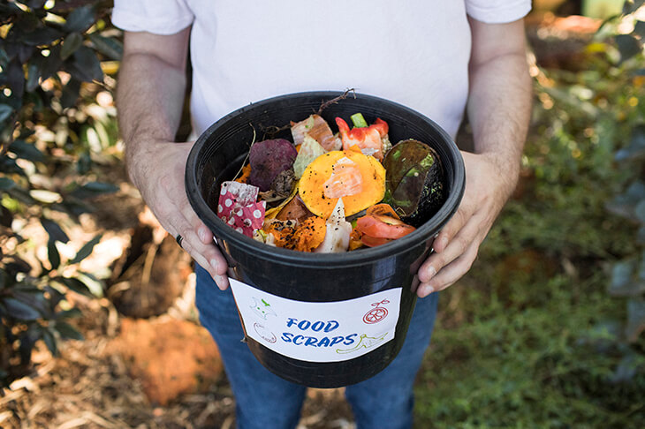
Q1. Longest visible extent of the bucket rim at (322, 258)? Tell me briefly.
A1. Maybe 272 mm.

